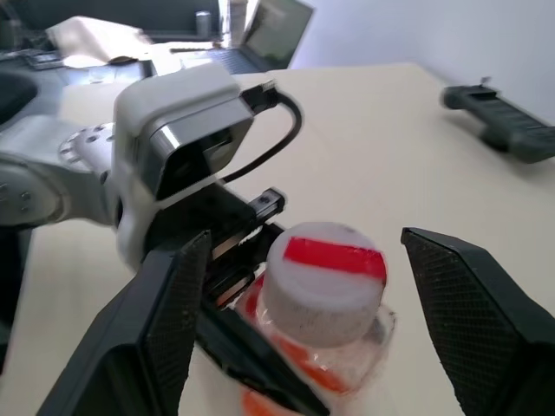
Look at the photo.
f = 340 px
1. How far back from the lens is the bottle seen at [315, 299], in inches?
4.0 inches
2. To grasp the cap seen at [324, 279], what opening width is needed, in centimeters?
3.7 centimeters
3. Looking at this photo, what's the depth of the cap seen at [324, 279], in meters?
0.105 meters
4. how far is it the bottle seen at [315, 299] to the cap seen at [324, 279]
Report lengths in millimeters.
7 millimeters
